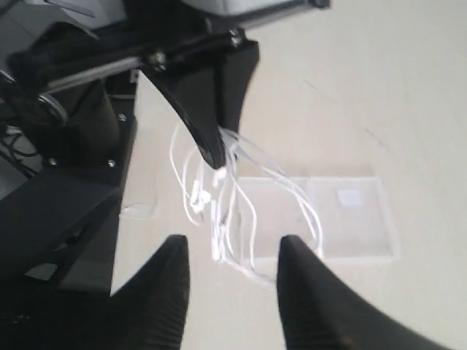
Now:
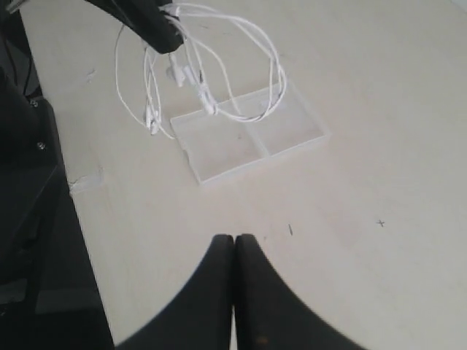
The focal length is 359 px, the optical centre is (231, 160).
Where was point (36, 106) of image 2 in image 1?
[123, 120]
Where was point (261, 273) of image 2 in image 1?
on the gripper
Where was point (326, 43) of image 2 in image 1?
[434, 147]
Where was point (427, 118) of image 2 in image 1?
out of view
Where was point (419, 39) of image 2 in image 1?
out of view
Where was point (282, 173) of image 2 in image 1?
hidden
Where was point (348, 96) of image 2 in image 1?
[437, 220]
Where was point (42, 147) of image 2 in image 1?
[111, 165]
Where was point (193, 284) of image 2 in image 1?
on the gripper
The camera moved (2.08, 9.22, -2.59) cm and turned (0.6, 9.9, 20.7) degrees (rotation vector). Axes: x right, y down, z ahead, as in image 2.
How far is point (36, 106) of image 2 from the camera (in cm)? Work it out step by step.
In image 1: (123, 120)
Lens distortion: small
Without the rotation = (123, 120) rotated by (-0.6, -9.9, -20.7) degrees = (45, 176)
Disparity in y = 176 - 106 = 70 px
Pixels from centre = 176 - 160 = 16 px
Depth = (focal length × move down - pixels from centre × move ahead) / disparity = (359 × 9.22 - 16 × (-2.59)) / 70 = (3309.98 - (-41.44)) / 70 = 3351.42 / 70 = 47.9 cm
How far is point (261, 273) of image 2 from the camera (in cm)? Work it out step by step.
In image 1: it moves with the camera, so can't triangulate
Estimated depth ≈ 9.0 cm
